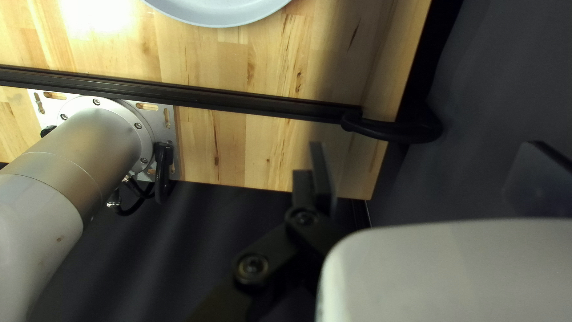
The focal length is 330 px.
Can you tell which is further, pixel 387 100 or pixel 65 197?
pixel 387 100

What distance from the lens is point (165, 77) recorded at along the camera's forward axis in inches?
15.79

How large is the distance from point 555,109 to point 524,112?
0.035m

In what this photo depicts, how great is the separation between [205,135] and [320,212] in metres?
0.362

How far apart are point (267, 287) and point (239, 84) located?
339 millimetres

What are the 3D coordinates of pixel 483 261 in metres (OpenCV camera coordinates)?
(0.041, 0.021, 0.069)

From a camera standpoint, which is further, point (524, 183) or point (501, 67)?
point (501, 67)

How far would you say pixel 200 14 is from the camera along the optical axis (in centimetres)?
34.5

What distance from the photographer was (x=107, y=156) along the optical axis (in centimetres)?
36.8

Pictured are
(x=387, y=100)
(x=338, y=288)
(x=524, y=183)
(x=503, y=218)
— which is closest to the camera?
(x=338, y=288)

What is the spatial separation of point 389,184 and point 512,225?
56.0cm

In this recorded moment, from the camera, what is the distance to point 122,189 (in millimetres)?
485

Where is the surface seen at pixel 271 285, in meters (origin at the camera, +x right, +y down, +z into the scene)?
(-0.004, 0.036, 0.094)

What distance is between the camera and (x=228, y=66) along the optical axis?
39.0 centimetres

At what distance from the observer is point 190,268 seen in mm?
567

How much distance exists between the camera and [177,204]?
665 millimetres

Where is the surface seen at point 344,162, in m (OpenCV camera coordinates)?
(0.083, 0.003, 0.458)

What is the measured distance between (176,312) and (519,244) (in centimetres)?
53.8

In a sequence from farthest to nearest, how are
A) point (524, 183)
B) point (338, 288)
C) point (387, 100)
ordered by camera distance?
1. point (387, 100)
2. point (524, 183)
3. point (338, 288)

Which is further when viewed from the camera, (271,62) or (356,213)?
(356,213)

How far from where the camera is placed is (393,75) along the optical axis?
385mm

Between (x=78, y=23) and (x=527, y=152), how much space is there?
43.8 cm

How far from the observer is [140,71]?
39.8 centimetres
